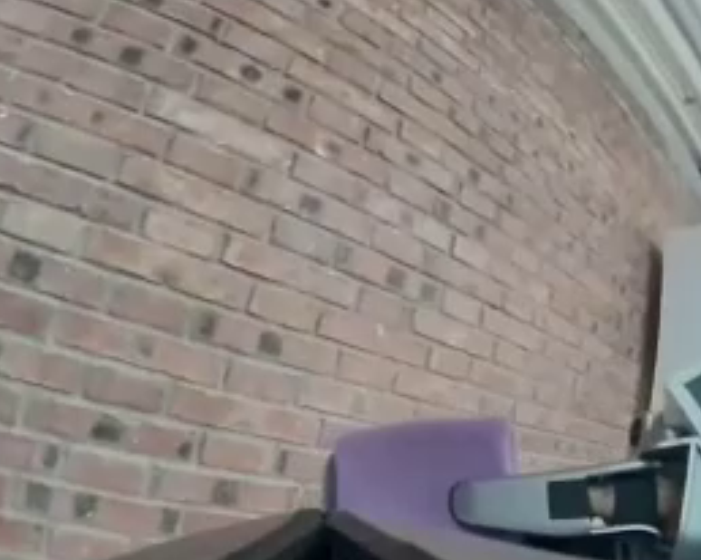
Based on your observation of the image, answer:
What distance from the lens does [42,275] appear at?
45.2 cm

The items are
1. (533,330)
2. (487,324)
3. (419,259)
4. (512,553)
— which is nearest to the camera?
(512,553)

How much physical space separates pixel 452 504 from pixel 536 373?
2.752 ft

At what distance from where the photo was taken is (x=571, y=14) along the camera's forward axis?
132.0 cm

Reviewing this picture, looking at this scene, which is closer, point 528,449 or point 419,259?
point 419,259

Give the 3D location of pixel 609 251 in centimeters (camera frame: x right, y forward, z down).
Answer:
(83.3, 121.6, -10.3)

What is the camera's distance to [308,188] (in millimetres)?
672

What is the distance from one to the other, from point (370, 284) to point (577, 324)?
699 millimetres

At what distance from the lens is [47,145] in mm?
469

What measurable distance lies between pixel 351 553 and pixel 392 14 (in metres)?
0.990

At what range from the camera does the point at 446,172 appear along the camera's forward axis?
2.776ft

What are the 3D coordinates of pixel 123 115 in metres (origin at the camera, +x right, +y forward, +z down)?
(-0.322, 0.527, -0.244)

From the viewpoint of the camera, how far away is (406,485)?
0.749 feet

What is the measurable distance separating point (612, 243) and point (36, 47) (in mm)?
1530

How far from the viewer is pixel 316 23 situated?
2.363 ft

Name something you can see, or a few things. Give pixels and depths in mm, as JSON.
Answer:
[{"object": "cloth", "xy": [414, 463], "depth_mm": 232}]

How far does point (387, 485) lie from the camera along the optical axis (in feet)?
0.767

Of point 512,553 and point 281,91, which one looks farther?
point 281,91
